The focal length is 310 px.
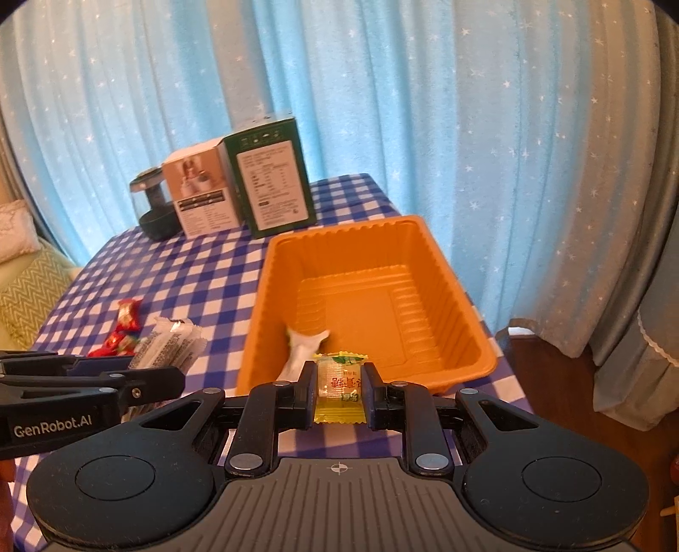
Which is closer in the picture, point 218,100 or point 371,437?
point 371,437

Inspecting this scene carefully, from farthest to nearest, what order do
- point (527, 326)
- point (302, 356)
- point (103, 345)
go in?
1. point (527, 326)
2. point (103, 345)
3. point (302, 356)

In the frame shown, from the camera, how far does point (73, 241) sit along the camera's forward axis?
114.2 cm

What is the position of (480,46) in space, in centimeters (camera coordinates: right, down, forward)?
(33.6, -58.7, 52.4)

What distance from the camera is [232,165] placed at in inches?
19.18

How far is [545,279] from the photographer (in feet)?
3.260

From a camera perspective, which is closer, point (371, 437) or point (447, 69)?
point (371, 437)

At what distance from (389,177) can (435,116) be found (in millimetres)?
219

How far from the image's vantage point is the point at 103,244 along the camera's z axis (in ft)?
3.719

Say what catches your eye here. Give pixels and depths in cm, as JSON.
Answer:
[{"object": "small yellow candy packet", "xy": [340, 389], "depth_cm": 12.6}, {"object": "white packet", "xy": [304, 346], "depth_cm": 32.6}]

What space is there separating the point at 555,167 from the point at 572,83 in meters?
0.270

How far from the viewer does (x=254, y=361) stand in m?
0.275

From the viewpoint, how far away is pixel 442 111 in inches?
26.42

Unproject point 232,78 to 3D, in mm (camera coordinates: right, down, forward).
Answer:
(-255, -517, 606)

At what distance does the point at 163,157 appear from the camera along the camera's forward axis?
2.708 feet

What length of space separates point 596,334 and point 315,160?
48.97 inches

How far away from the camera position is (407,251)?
437 mm

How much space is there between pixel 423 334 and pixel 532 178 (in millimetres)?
700
